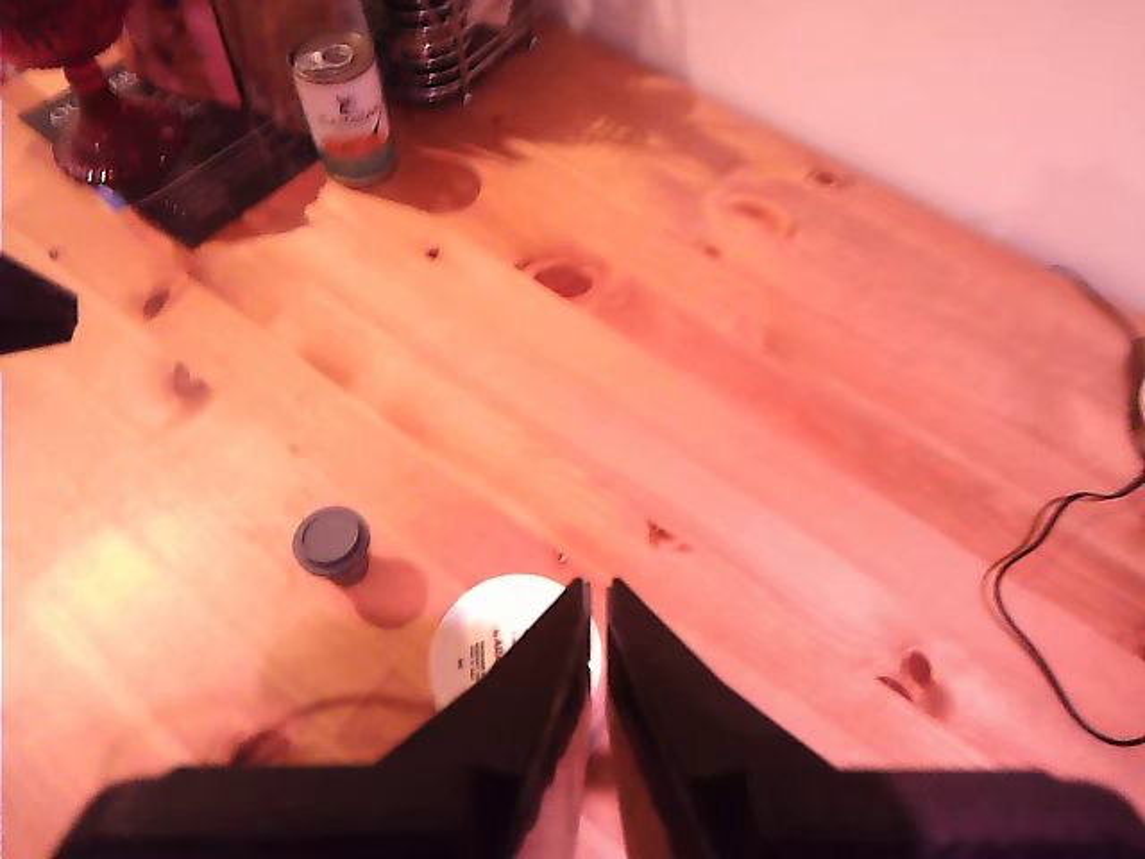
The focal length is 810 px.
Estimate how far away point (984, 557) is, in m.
0.442
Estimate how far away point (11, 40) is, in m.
0.484
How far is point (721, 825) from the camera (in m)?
0.062
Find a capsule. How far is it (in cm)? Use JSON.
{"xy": [333, 539], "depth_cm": 39.9}
